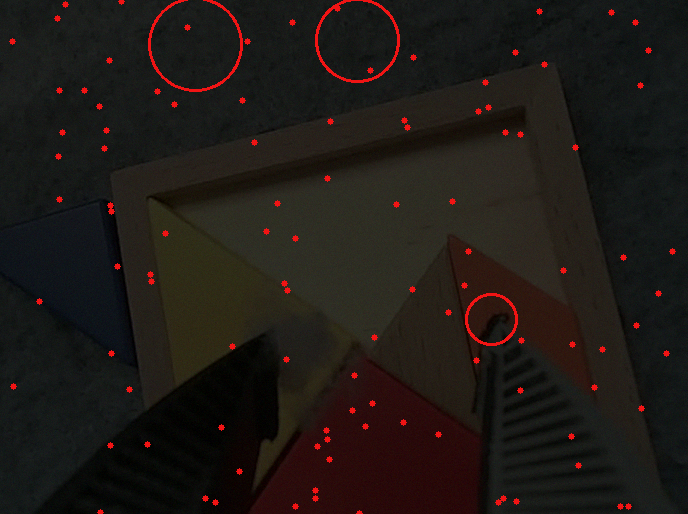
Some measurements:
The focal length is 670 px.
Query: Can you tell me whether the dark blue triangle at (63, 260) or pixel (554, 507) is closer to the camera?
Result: pixel (554, 507)
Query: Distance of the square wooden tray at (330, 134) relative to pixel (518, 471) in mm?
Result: 107 millimeters
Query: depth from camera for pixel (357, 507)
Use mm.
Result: 163 millimeters
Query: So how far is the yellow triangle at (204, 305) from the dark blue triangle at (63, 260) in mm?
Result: 45 millimeters
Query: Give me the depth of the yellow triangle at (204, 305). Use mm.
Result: 174 millimeters
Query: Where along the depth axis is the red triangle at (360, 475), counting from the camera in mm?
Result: 163 millimeters
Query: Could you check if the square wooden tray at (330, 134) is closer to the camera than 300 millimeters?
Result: yes
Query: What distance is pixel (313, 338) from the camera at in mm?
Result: 168 millimeters
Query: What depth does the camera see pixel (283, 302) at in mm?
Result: 171 millimeters
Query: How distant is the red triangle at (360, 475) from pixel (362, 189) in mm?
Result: 73 millimeters
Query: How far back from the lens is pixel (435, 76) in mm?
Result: 181 millimeters
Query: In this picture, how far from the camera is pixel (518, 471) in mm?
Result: 91 millimeters
